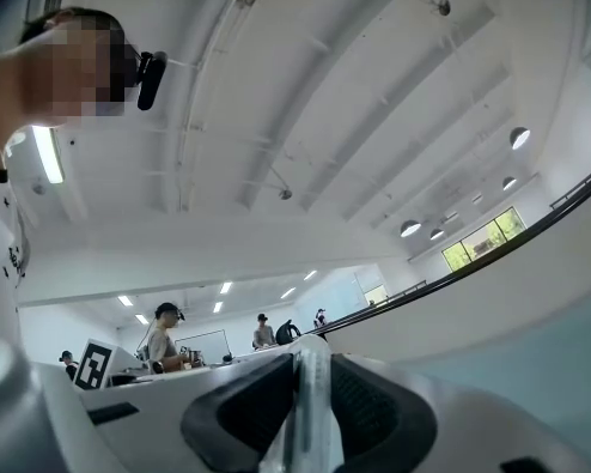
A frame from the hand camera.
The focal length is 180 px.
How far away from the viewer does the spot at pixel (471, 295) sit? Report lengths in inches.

The depth is 16 in.

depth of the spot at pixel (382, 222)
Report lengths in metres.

Somewhere near 5.35 m.

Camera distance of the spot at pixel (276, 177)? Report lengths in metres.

Somewhere near 3.17 m.

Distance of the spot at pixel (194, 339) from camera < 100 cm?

No

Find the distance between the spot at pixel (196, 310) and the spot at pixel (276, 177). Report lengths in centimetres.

approx 487 cm

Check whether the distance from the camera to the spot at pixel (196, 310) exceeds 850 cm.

No

